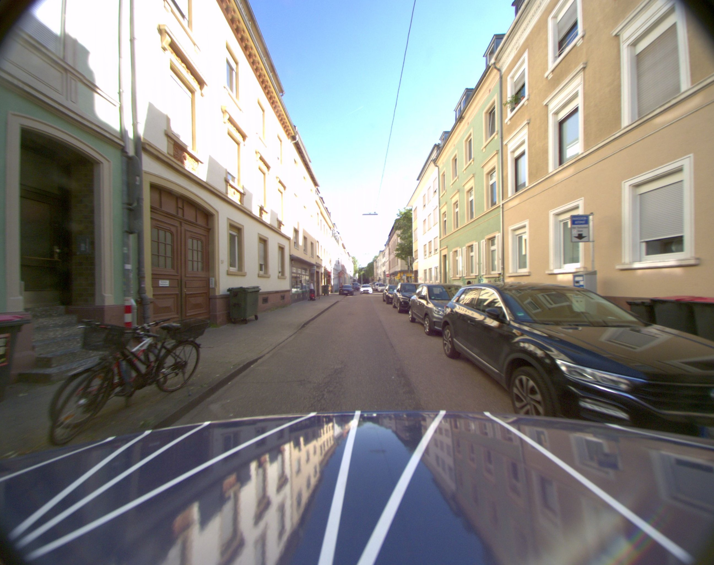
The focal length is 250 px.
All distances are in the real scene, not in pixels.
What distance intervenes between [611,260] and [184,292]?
464 inches

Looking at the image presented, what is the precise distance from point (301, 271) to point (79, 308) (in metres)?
16.0

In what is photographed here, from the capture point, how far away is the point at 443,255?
20453 mm

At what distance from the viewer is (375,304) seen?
1962 centimetres

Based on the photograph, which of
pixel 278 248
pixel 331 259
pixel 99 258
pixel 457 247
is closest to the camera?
pixel 99 258

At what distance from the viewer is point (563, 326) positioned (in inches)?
150

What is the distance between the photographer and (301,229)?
20.5 m

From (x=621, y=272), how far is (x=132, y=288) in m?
11.5

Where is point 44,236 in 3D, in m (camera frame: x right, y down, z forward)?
(-5.79, -0.90, 4.62)

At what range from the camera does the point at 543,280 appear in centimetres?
897

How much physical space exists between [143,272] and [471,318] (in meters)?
7.02

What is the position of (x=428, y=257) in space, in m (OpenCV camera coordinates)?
(6.96, -2.73, 24.86)

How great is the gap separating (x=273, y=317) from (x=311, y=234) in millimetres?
14163

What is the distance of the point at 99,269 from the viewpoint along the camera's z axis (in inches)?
192

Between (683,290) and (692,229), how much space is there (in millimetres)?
1201

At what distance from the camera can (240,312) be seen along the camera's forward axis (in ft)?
29.2

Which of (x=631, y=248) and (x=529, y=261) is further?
(x=529, y=261)

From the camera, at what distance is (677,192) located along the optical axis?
5297mm

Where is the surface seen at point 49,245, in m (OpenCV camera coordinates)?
(-5.81, -0.75, 4.71)

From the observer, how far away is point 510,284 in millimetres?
11033

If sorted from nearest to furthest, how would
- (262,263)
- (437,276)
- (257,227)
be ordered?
(257,227)
(262,263)
(437,276)

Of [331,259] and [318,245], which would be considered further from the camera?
[331,259]

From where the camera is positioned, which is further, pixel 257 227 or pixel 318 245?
pixel 318 245
